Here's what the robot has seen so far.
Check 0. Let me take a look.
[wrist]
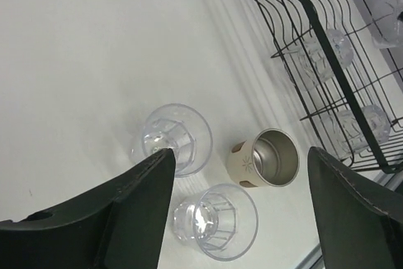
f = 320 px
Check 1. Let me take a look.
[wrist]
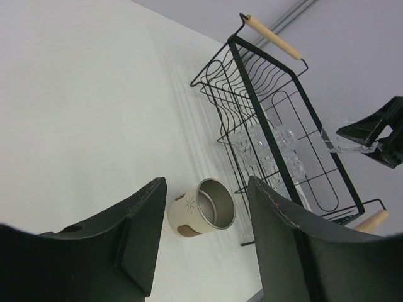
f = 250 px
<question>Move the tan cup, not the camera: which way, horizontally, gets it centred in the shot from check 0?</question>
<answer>left</answer>
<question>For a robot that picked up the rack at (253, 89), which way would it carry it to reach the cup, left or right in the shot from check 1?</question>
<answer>left</answer>
